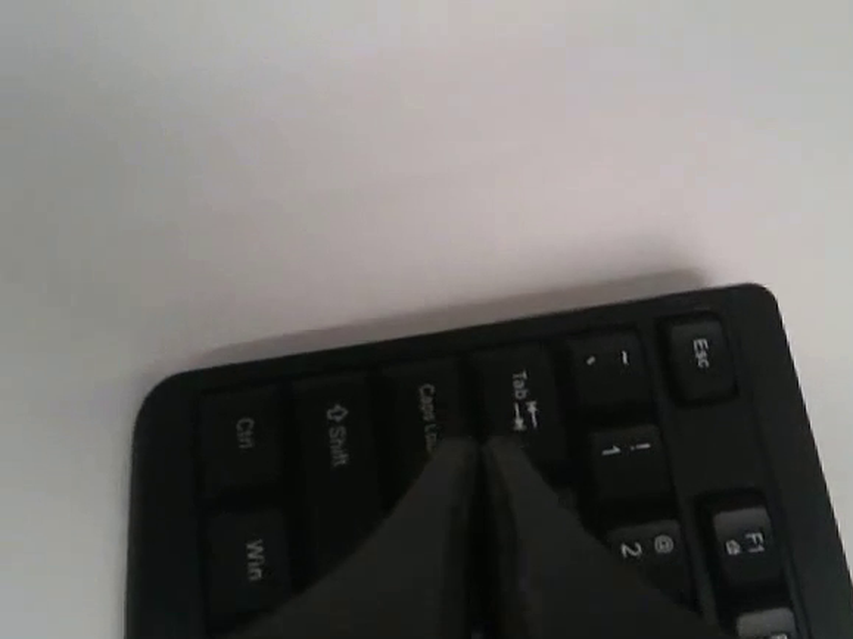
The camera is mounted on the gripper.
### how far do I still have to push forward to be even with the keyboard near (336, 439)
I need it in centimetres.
around 2.9 cm

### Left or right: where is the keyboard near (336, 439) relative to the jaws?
left

